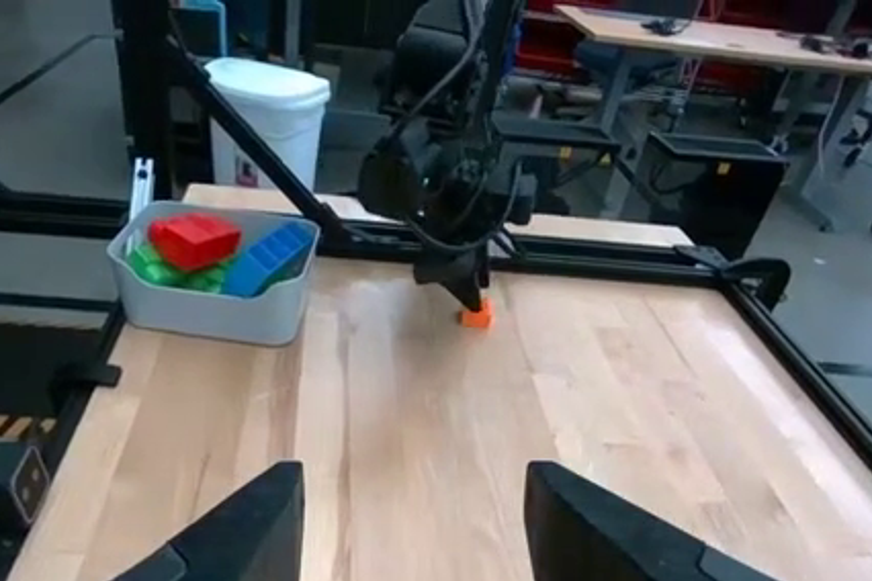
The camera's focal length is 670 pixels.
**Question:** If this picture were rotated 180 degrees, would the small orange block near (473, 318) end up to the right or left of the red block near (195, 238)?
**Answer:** Left.

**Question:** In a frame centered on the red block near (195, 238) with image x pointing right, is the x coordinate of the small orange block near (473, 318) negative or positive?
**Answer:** Positive.

